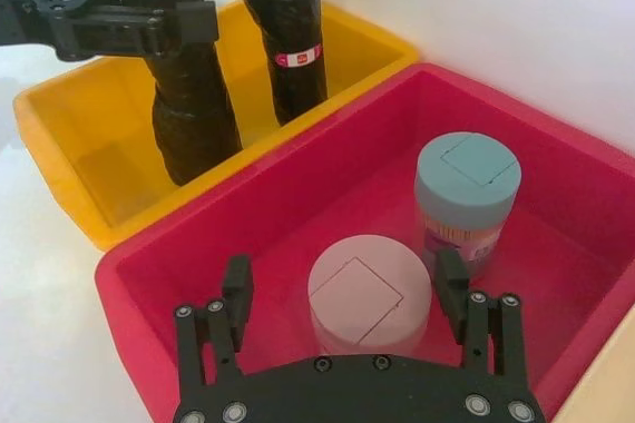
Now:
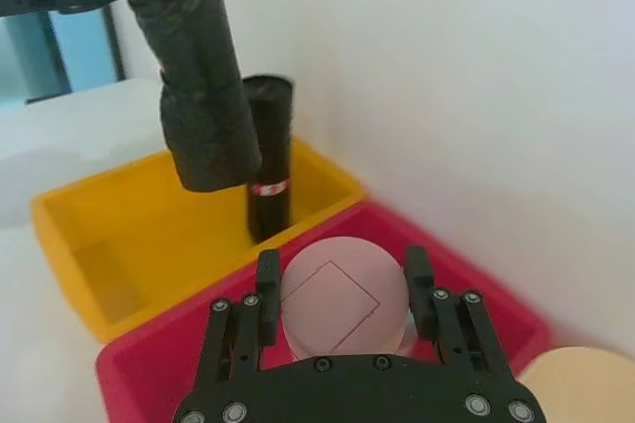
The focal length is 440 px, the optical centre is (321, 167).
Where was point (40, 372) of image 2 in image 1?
[56, 288]
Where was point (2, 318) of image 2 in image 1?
[12, 234]
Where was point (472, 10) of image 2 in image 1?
out of view
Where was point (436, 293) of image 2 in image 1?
on the gripper
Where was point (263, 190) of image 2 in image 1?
[289, 61]
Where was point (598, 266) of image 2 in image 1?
out of view
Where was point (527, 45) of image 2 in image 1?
out of view
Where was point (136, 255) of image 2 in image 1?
[152, 157]
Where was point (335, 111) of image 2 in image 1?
out of view
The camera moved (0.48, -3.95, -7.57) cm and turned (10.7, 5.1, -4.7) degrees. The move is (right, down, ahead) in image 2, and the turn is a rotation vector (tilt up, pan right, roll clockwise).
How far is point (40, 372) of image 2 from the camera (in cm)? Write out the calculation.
Match in image 1: (56, 288)
Lens distortion: small
With the camera's turn undone = (56, 288) rotated by (-10.7, -5.1, 4.7) degrees = (-37, 366)
Shift in x = -37 − 40 = -77 px
Pixels from centre = -37 − 321 = -358 px
Depth = (focal length × move right − pixels from centre × move ahead) ÷ shift = (440 × 0.48 − (-358) × (-7.57)) ÷ (-77) = (211.2 − 2710.06) ÷ (-77) = -2498.86 ÷ (-77) = 32.5 cm
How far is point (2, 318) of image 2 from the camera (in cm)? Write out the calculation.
Match in image 1: (12, 234)
Lens distortion: small
With the camera's turn undone = (12, 234) rotated by (-10.7, -5.1, 4.7) degrees = (-75, 299)
Shift in x = -75 − 2 = -77 px
Pixels from centre = -75 − 321 = -396 px
Depth = (focal length × move right − pixels from centre × move ahead) ÷ shift = (440 × 0.48 − (-396) × (-7.57)) ÷ (-77) = (211.2 − 2997.72) ÷ (-77) = -2786.52 ÷ (-77) = 36.2 cm
